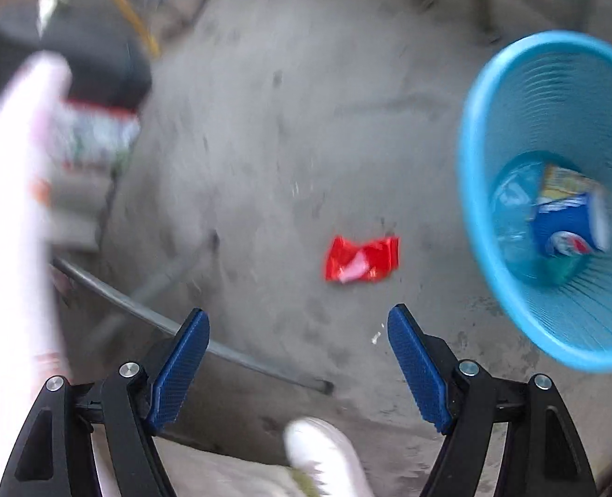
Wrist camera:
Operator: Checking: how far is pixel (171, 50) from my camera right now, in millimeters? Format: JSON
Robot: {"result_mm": 782}
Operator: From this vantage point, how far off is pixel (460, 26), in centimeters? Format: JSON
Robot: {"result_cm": 32.4}
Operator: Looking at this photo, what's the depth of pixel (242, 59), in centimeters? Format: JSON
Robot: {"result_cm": 57.1}
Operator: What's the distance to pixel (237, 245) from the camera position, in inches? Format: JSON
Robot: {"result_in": 21.0}
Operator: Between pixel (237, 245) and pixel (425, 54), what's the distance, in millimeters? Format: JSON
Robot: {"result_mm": 485}
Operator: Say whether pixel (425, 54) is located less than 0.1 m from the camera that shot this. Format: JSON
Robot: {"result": false}
